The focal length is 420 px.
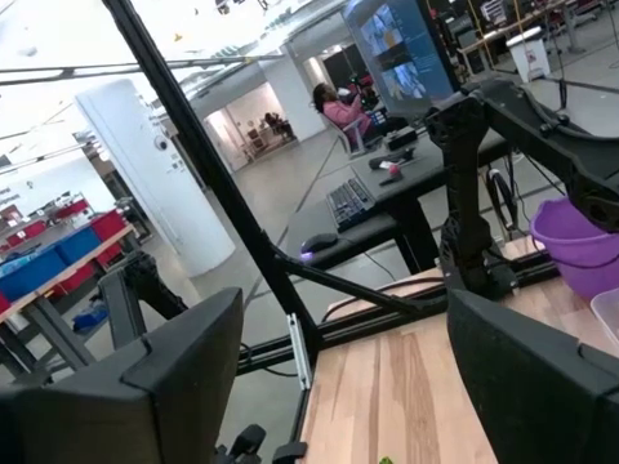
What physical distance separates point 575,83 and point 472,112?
17.472 feet

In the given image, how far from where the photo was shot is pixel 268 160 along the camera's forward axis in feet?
19.128

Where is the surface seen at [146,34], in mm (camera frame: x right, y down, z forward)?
(-281, -341, 716)

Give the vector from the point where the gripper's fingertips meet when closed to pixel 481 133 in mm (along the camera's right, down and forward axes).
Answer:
(232, -158, 480)

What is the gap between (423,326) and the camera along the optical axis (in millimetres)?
814

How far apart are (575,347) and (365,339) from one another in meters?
0.825

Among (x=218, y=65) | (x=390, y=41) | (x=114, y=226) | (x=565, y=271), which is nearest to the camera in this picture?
(x=565, y=271)

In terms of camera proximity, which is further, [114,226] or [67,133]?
[67,133]

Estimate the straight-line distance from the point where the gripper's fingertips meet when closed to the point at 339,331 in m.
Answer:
0.836

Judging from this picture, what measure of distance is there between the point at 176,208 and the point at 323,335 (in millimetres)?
3952

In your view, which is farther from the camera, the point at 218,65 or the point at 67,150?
the point at 218,65

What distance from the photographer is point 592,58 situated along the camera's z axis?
5.197 m

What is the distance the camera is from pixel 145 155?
14.352 feet

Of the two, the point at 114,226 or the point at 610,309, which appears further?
the point at 114,226

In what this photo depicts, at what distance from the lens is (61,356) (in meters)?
3.214

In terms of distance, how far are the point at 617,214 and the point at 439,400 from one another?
38.7 centimetres

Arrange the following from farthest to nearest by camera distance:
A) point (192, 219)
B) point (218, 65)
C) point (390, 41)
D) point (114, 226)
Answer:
point (218, 65) > point (192, 219) > point (114, 226) > point (390, 41)

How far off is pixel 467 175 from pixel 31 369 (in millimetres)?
3842

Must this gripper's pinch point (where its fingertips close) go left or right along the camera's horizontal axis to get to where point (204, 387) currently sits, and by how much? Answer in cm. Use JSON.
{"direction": "left", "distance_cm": 3.0}

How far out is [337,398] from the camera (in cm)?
74.9

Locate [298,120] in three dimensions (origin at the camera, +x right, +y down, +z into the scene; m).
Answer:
(-0.156, -1.565, 5.889)

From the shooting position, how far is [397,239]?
1.245 m

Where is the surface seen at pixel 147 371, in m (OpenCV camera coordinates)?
(-0.024, 0.021, 0.063)

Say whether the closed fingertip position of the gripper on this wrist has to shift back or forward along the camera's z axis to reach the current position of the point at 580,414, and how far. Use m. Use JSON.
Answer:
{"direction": "back", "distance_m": 0.048}

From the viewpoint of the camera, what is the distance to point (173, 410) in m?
0.065

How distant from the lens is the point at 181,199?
4.566 metres

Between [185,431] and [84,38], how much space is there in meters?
4.740
